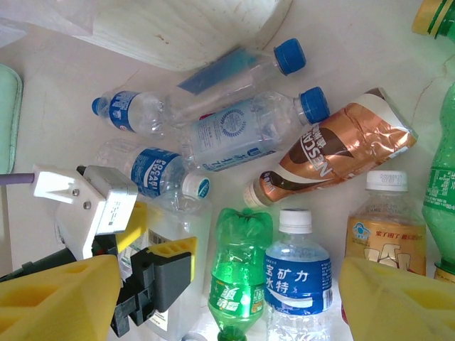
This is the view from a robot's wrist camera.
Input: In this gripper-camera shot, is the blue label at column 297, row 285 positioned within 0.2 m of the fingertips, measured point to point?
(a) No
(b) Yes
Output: b
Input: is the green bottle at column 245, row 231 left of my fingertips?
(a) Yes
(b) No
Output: b
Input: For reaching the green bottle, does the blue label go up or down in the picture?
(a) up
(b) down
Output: a
